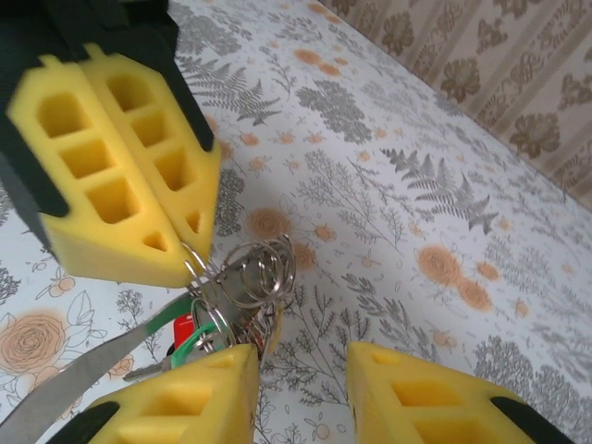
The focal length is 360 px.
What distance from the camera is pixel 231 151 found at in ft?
1.262

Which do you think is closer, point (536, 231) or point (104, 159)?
point (104, 159)

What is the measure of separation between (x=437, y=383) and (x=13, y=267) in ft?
0.991

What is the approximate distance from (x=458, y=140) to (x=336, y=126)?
0.603 feet

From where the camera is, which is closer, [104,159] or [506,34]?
[104,159]

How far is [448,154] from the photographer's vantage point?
1.564 ft

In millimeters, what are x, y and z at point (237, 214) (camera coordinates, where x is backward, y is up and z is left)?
(-337, 7, 57)

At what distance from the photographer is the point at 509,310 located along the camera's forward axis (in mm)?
345

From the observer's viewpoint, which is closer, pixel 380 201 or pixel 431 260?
pixel 431 260

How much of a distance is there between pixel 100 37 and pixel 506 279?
39.5cm

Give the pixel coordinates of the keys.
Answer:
(190, 331)

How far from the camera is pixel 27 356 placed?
23.0cm

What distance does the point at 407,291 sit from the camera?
329mm

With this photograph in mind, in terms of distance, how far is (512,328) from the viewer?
13.09 inches

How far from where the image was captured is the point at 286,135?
1.380 ft

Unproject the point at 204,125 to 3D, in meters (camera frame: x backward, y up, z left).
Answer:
(-0.110, 0.030, 0.029)

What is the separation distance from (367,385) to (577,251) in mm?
473

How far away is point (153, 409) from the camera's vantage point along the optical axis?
6.4 cm
